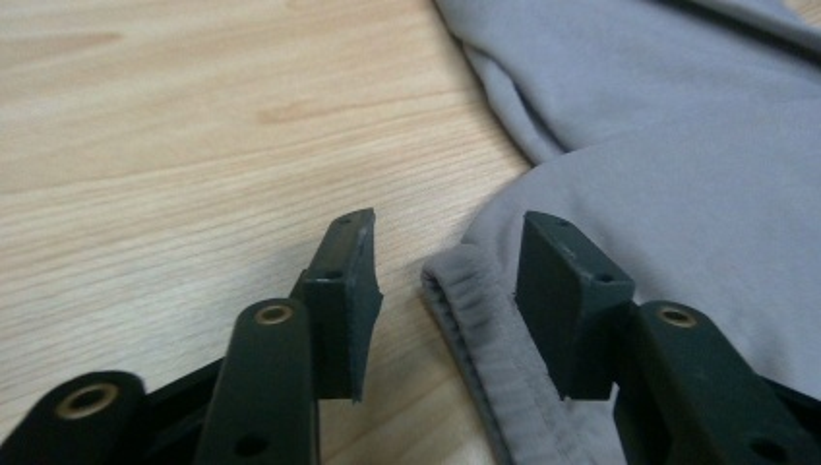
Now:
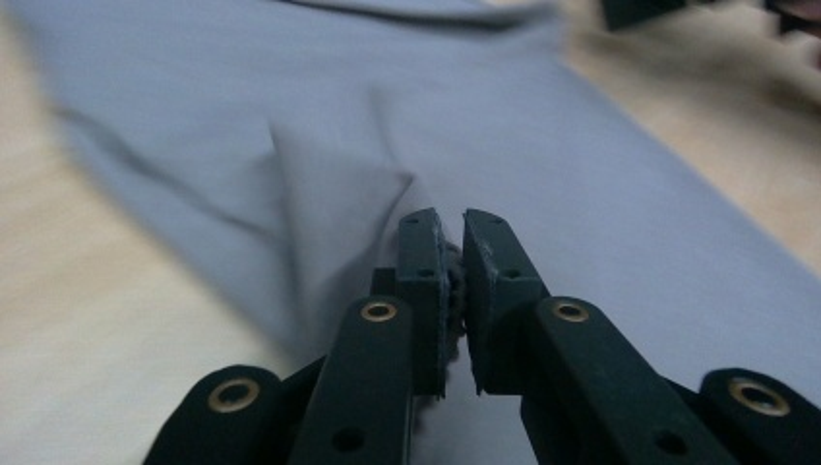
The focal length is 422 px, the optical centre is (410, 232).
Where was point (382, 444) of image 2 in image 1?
on the gripper
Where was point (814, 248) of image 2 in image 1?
out of view
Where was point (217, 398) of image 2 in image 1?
on the gripper
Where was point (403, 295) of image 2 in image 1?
on the gripper
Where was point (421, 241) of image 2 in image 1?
on the gripper
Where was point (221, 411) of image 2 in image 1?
on the gripper
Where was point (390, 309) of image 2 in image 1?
on the gripper
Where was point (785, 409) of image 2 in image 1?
on the gripper
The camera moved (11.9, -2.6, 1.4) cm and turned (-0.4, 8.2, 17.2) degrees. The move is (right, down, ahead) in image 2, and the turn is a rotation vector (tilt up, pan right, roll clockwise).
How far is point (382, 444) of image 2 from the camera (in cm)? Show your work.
Match in image 1: it moves with the camera, so can't triangulate
Estimated depth ≈ 4.7 cm
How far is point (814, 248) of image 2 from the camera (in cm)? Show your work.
Match in image 1: out of view, so can't triangulate
Estimated depth ≈ 22.7 cm
